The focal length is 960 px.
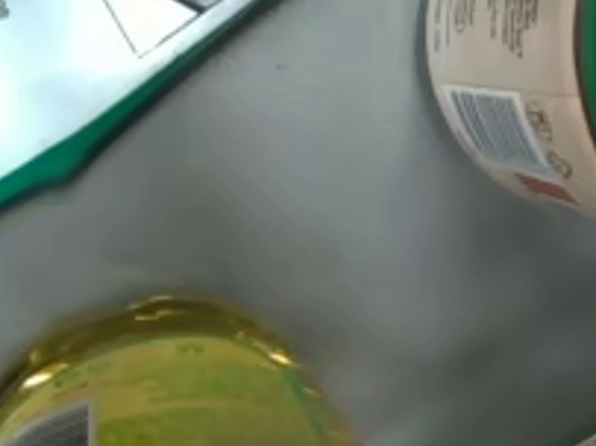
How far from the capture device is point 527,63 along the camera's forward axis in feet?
0.431

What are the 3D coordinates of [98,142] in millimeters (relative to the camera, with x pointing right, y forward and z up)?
(-36, 169, 14)

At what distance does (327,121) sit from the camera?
176 mm

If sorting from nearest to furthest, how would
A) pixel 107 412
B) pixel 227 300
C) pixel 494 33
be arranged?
pixel 107 412 → pixel 494 33 → pixel 227 300

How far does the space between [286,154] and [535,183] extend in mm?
47

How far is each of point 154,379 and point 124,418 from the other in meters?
0.013

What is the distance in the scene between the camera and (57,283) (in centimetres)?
17.3

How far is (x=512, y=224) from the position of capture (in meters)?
0.185

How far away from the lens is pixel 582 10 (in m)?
0.117

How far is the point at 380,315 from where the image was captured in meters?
0.184

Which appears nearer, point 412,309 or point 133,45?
point 133,45

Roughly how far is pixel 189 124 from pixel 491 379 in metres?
0.076

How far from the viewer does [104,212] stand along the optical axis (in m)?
0.172

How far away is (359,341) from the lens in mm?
184

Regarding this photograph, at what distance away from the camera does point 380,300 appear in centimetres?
18.4

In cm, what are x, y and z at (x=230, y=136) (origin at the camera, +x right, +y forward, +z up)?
(-1.3, 17.3, 1.5)

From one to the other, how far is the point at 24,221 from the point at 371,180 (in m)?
0.064

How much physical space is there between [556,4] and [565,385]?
8.8 centimetres

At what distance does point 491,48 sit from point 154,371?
0.066 metres

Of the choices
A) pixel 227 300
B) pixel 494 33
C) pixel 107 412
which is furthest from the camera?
pixel 227 300

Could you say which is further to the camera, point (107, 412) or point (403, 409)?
point (403, 409)

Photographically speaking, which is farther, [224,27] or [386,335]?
[386,335]

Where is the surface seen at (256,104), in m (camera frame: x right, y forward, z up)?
(-0.008, 0.173, 0.021)
